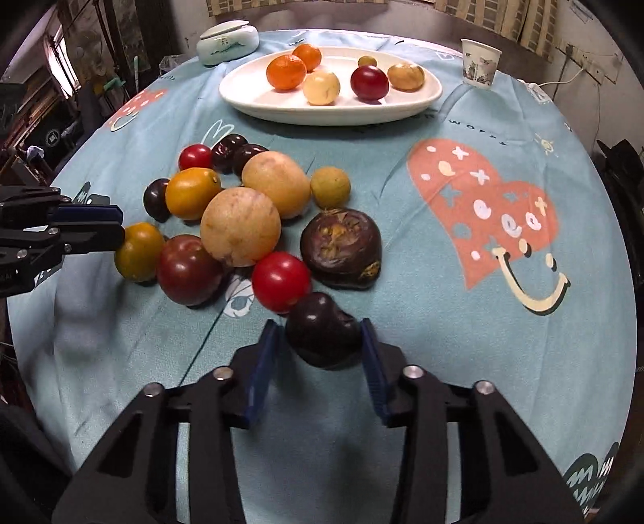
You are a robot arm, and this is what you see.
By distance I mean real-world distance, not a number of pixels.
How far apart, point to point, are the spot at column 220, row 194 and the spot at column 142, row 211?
12.3 centimetres.

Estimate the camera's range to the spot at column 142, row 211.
17.3 centimetres.

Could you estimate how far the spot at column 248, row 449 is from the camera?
9.7 centimetres.

